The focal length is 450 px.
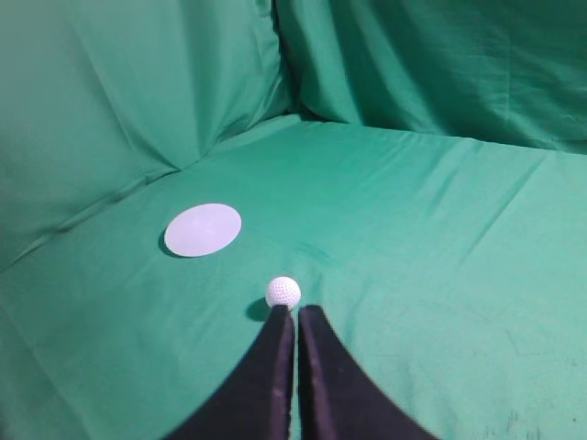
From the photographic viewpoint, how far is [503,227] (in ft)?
1.801

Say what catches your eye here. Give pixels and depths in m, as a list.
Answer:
- plate (203, 229): 0.677 m
- ball (282, 291): 0.485 m

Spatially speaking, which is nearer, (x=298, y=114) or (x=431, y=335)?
(x=431, y=335)

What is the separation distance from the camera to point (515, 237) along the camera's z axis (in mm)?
531

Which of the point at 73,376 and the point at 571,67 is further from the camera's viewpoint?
the point at 571,67

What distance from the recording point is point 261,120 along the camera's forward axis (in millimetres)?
1027

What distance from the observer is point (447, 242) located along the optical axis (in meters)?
0.551

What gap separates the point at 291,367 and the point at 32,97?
28.16 inches

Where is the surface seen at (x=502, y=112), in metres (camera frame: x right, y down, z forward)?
(0.334, -0.148, 0.734)

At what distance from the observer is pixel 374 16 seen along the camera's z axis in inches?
31.81

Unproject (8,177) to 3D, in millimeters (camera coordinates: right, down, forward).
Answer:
(-430, -39, 681)

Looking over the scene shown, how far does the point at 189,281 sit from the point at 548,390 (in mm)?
414

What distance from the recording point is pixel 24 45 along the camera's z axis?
632 mm

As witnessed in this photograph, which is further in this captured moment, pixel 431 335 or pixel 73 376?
pixel 73 376

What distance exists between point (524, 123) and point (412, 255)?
33.8 centimetres

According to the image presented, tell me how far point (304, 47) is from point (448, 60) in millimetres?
310

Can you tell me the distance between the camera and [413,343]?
0.440 metres

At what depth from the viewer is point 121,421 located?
1.416 ft
